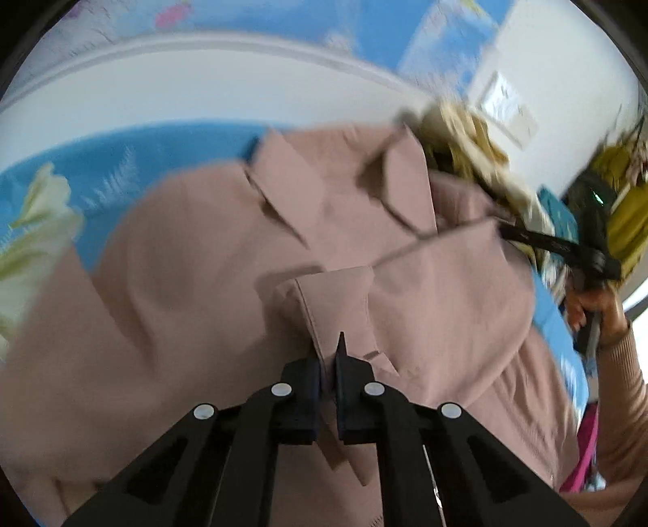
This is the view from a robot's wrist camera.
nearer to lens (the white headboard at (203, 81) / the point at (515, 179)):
the white headboard at (203, 81)
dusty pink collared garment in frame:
true
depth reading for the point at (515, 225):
25.8cm
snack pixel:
not visible
